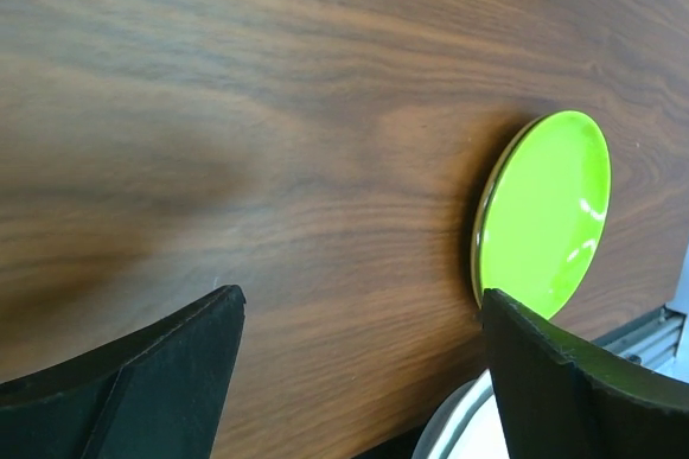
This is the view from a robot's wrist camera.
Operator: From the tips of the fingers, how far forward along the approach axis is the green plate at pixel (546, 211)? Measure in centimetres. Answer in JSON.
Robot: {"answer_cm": 14.6}
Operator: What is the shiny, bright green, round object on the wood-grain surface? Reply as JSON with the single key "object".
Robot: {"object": "plate"}
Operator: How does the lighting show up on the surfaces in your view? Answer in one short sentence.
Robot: Light leaves bright glossy reflections and a soft sheen on the surfaces.
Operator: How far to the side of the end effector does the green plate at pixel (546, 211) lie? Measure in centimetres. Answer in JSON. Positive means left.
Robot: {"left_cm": -12.4}
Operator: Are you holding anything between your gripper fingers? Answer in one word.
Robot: No
